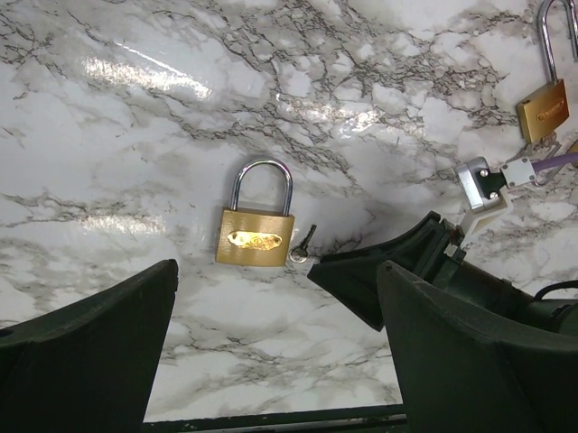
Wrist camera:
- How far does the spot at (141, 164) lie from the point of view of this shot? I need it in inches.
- about 11.3 in
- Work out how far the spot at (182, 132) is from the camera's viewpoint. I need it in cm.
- about 29.0 cm
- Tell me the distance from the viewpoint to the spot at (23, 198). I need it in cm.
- about 27.1 cm
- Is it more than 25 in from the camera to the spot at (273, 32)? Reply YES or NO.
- NO
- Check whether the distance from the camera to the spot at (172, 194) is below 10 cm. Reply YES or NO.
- NO
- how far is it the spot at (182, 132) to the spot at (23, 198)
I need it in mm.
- about 132 mm
